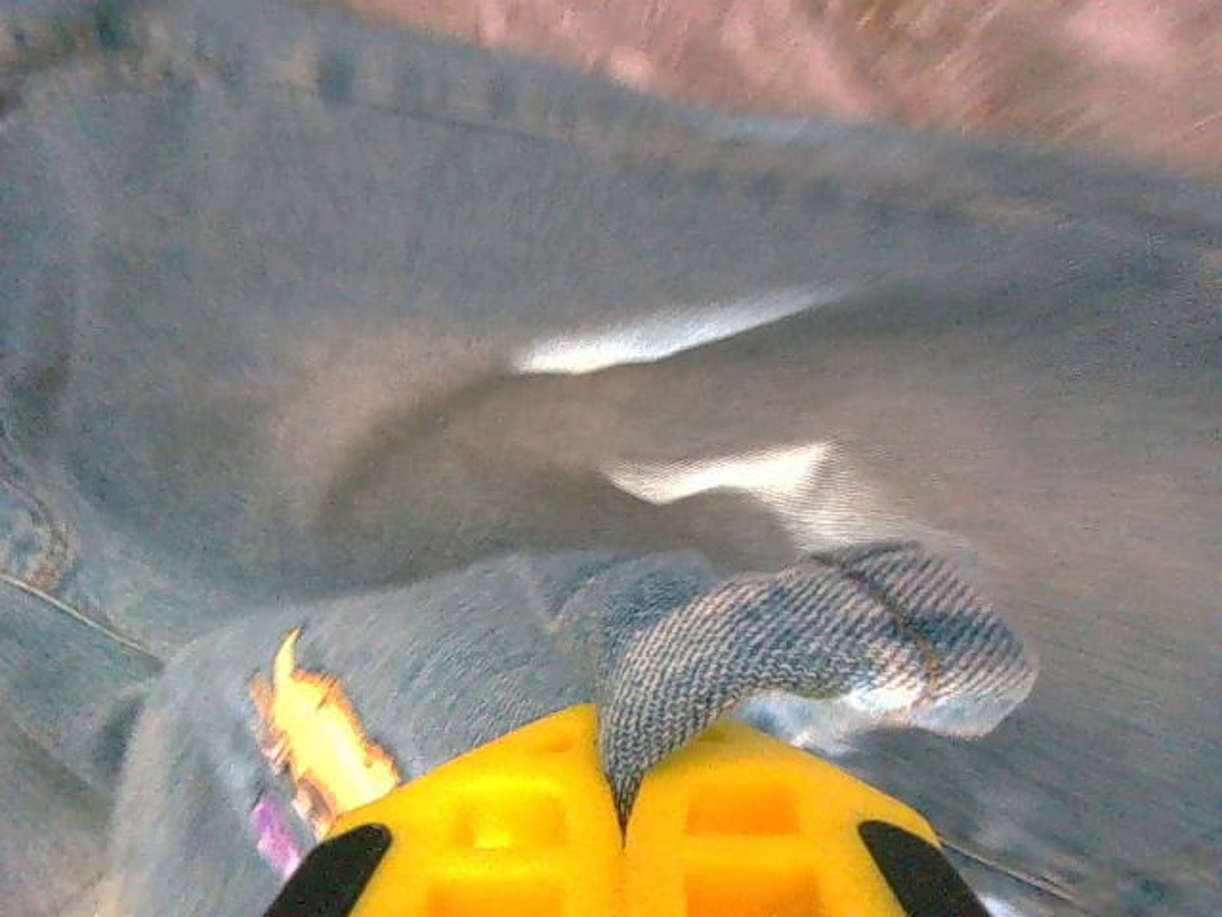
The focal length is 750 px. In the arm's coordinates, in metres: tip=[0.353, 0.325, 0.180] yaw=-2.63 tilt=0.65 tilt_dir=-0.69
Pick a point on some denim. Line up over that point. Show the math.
Denim: pixel (325, 256)
Spot straight below the gripper: (748, 638)
Offset right in the picture ≈ -0.161 m
Offset up in the picture ≈ 0.151 m
Picture right, in the arm's axes = (cos(yaw), sin(yaw)) = (cos(-2.63), sin(-2.63)) = (-0.872, -0.490)
Picture up, in the arm's axes = (-sin(yaw), cos(yaw)) = (0.490, -0.872)
Move = offset right × picture right + offset up × picture up = -0.161 × (-0.872, -0.490) + 0.151 × (0.490, -0.872) = (0.214, -0.053) m
Goal = tip + move = (0.353, 0.325) + (0.214, -0.053) = (0.567, 0.272) m
Length of the move = √(0.214² + (-0.053)²) = 0.220 m
Lined up before moving (within 0.02 m)? 0.220 ≥ 0.02, so no
